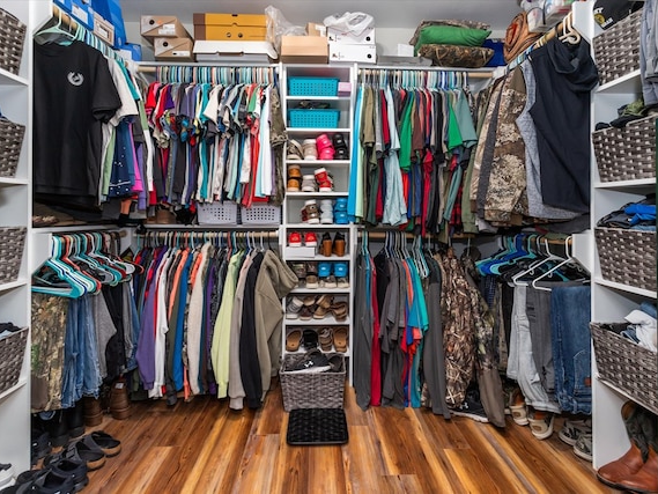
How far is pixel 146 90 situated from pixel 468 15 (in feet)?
7.39

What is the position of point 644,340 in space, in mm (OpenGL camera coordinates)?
(1179, -350, -1451)

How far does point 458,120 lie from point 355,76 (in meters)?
0.71

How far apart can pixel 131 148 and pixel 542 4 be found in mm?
2261

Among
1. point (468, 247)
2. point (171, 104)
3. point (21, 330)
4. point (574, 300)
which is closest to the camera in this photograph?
point (21, 330)

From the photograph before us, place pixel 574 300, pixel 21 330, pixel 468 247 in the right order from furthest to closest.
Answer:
pixel 468 247 → pixel 574 300 → pixel 21 330

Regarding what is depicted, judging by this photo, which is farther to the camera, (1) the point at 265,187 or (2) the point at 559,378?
(1) the point at 265,187

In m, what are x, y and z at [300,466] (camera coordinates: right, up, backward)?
(-0.13, -0.99, -1.72)

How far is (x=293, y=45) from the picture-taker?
7.61ft

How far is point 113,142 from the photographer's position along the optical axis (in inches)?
75.0

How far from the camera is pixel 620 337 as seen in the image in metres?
1.52

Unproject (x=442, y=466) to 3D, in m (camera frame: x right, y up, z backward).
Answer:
(0.51, -0.99, -1.74)

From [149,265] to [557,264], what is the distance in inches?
88.6

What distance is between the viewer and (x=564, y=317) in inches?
70.5

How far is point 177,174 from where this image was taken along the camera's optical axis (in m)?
2.24

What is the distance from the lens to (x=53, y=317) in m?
1.66

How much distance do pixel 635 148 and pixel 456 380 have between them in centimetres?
140

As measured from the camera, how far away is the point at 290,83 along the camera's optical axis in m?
2.52

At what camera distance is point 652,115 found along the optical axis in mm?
1398

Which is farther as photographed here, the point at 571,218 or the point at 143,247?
the point at 143,247

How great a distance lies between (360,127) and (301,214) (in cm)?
73

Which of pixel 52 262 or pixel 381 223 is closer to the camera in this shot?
pixel 52 262

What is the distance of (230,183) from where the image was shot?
226 cm
